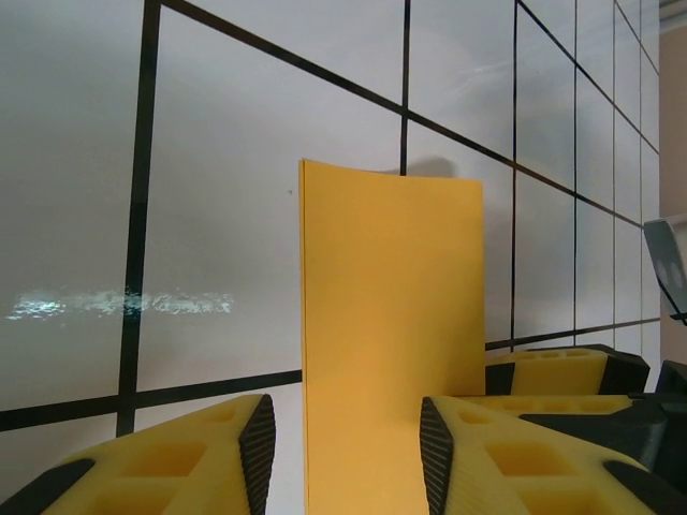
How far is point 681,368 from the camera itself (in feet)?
0.54

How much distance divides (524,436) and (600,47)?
40.5 cm

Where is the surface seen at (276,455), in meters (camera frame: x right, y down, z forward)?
(-0.020, 0.059, 0.128)

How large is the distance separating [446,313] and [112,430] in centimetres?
12.6

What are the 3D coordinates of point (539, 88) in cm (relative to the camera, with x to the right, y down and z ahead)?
(12.6, -10.9, 26.8)

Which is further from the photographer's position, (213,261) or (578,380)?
(578,380)

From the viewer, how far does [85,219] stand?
0.308ft

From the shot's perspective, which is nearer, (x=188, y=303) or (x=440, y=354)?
(x=188, y=303)

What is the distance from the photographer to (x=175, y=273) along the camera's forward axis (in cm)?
10.8

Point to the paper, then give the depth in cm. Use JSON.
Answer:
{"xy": [392, 334], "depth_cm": 16.1}

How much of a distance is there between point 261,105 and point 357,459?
0.12 m

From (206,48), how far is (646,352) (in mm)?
526

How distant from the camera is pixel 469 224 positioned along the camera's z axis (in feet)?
0.60

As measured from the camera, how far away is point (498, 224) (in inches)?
8.91

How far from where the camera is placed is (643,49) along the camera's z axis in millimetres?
465

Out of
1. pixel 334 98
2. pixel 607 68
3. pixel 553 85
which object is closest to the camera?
pixel 334 98

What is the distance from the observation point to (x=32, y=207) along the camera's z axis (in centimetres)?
8.7

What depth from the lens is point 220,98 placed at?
0.12 m
